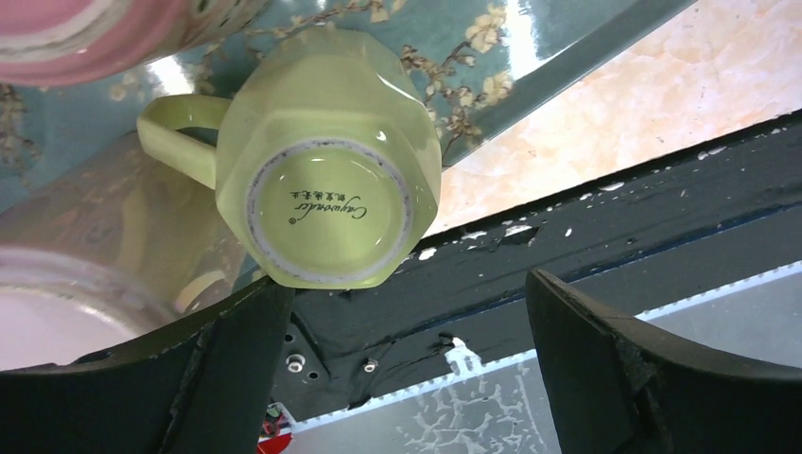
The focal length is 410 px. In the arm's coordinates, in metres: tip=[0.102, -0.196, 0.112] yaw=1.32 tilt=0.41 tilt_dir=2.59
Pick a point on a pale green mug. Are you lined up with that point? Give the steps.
Pale green mug: pixel (332, 170)
Where the gripper would land: (384, 179)
Gap right in the image ≈ -0.022 m
Gap up in the image ≈ 0.056 m
Image right, in the arm's axes = (cos(yaw), sin(yaw)) = (cos(1.32), sin(1.32)) = (0.248, 0.969)
Image up, in the arm's axes = (-sin(yaw), cos(yaw)) = (-0.969, 0.248)
Move = gap right × image right + gap up × image up = -0.022 × (0.248, 0.969) + 0.056 × (-0.969, 0.248) = (-0.060, -0.007) m
New position = tip + move = (0.102, -0.196) + (-0.060, -0.007) = (0.042, -0.203) m
Distance to move = √((-0.060)² + (-0.007)²) = 0.060 m
Lined up (within 0.02 m)? 0.060 ≥ 0.02, so no
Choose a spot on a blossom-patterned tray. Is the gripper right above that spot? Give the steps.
Blossom-patterned tray: pixel (455, 57)
Where the gripper would land: (384, 179)
Gap right in the image ≈ 0.036 m
Gap up in the image ≈ 0.067 m
Image right, in the arm's axes = (cos(yaw), sin(yaw)) = (cos(1.32), sin(1.32)) = (0.248, 0.969)
Image up, in the arm's axes = (-sin(yaw), cos(yaw)) = (-0.969, 0.248)
Move = gap right × image right + gap up × image up = 0.036 × (0.248, 0.969) + 0.067 × (-0.969, 0.248) = (-0.056, 0.052) m
New position = tip + move = (0.102, -0.196) + (-0.056, 0.052) = (0.046, -0.144) m
Distance to move = √((-0.056)² + 0.052²) = 0.076 m
Lined up (within 0.02 m)? 0.076 ≥ 0.02, so no
